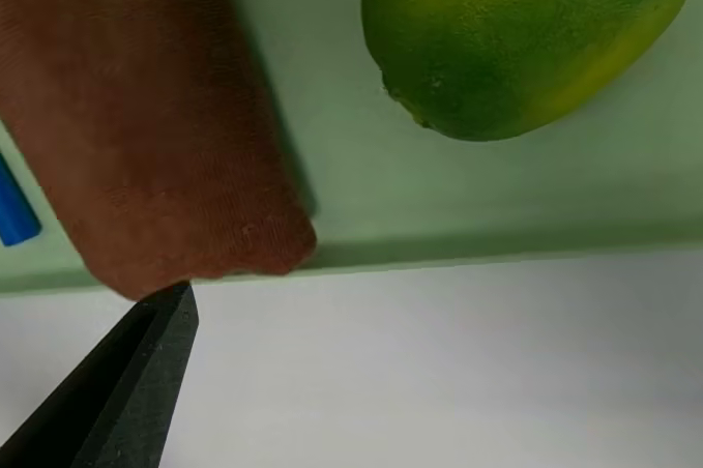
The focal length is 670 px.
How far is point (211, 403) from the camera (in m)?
0.327
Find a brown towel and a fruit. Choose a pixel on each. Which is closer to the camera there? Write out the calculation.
Brown towel: at (95, 40), depth: about 18.4 cm
Fruit: at (505, 33), depth: about 13.7 cm
Compare the depths: 13.7 < 18.4
Closer: fruit
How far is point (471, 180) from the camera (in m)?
0.220
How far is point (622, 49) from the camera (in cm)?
14.0
